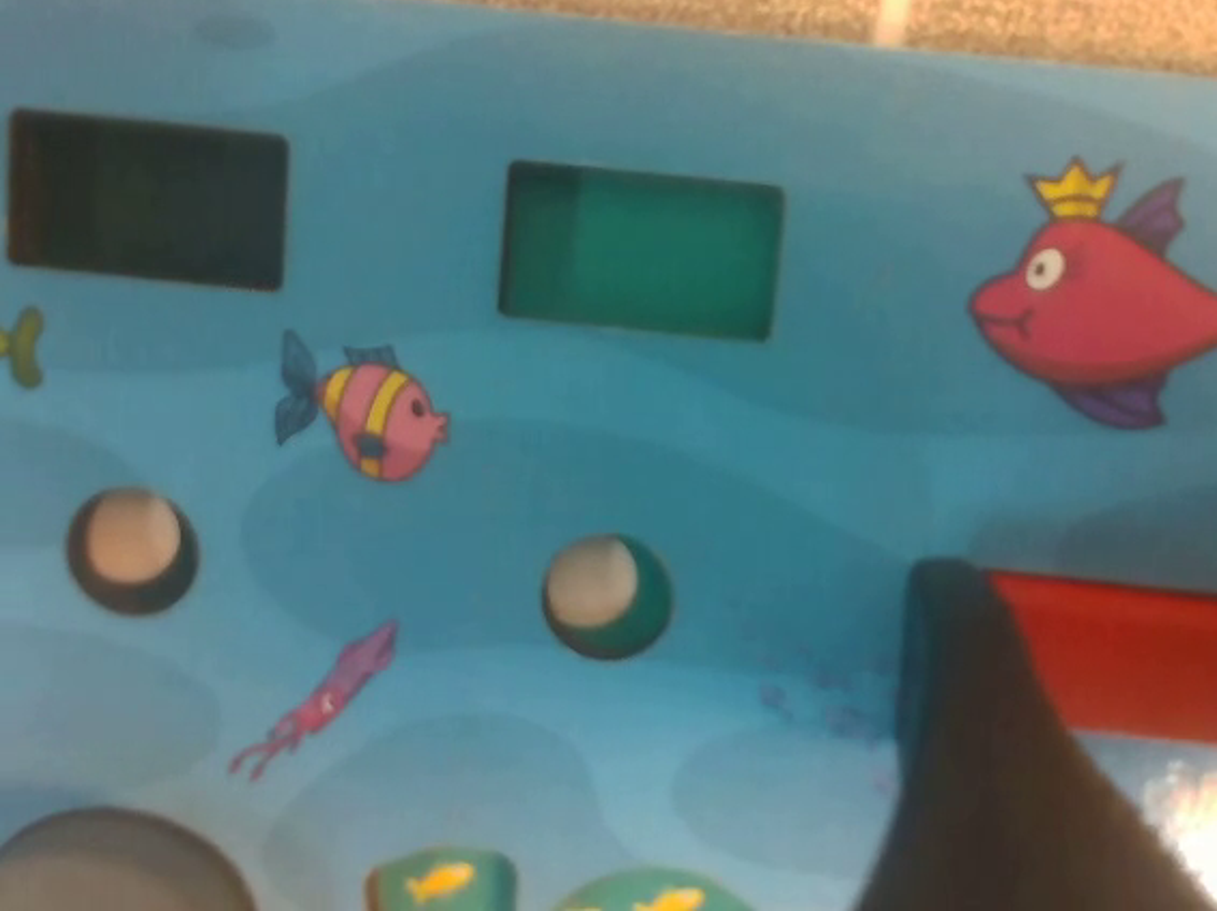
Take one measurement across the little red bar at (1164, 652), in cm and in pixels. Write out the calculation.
Actual size ≈ 1.3 cm
Edge pixels: (1155, 737), (1171, 594)
Size in the image = √((1171 − 1155)² + (737 − 594)²) = 144 px
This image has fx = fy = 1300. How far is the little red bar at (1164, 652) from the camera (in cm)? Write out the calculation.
Distance from the camera = focal length × actual size / size in the image = 1300 × 1.3 / 144 = 11.7 cm
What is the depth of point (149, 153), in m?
0.12
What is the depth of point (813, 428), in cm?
12.3
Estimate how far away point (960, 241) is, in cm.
11.9
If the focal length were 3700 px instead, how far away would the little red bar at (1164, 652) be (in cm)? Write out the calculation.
Distance from the camera = focal length × actual size / size in the image = 3700 × 1.3 / 144 = 33.4 cm
